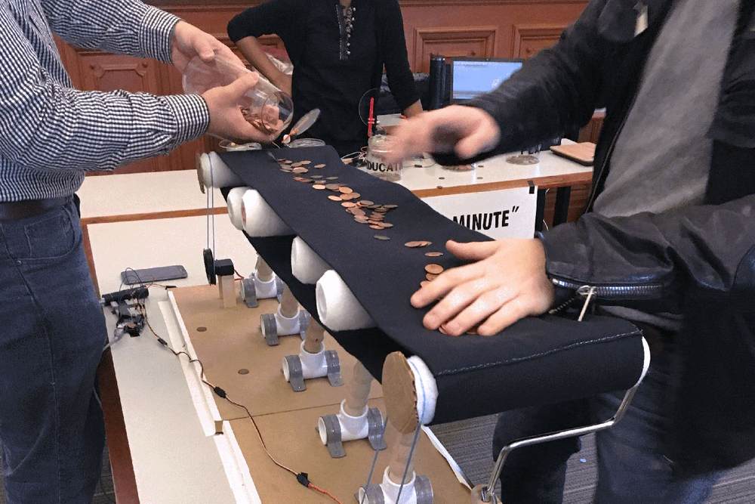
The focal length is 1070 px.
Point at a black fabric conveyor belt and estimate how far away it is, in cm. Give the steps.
Location: (402, 271)
Endpoints: (220, 156), (619, 389)
Size in the image = √((619 − 220)² + (389 − 156)²) = 462 px
True size ≈ 53.5 cm
Depth = focal length × true size ÷ size in the image = 1070 × 53.5 ÷ 462 = 123.9 cm
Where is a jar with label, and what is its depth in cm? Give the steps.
Location: (378, 162)
Endpoints: (372, 137), (390, 181)
Size in the image = √((390 − 372)² + (181 − 137)²) = 48 px
True size ≈ 12.5 cm
Depth = focal length × true size ÷ size in the image = 1070 × 12.5 ÷ 48 = 278.6 cm
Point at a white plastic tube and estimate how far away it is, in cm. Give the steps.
Location: (423, 389)
Endpoints: (417, 357), (429, 422)
Size in the image = √((429 − 417)² + (422 − 357)²) = 66 px
True size ≈ 7.1 cm
Depth = focal length × true size ÷ size in the image = 1070 × 7.1 ÷ 66 = 115.1 cm
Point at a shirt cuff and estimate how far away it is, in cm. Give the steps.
Location: (157, 34)
Endpoints: (156, 7), (158, 60)
Size in the image = √((158 − 156)² + (60 − 7)²) = 53 px
True size ≈ 8.9 cm
Depth = focal length × true size ÷ size in the image = 1070 × 8.9 ÷ 53 = 179.7 cm
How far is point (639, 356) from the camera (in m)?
1.212
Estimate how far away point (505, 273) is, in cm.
124.3
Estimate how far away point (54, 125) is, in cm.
147.2
